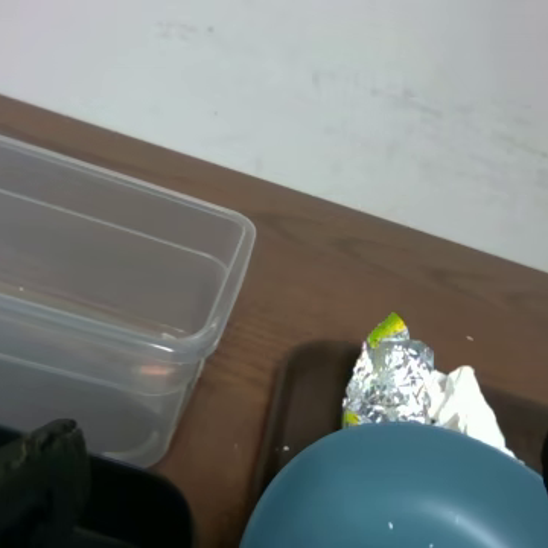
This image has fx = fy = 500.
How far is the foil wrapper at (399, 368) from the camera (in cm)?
34.8
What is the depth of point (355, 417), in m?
0.302
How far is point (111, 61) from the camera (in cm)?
54.5
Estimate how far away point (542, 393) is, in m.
0.420
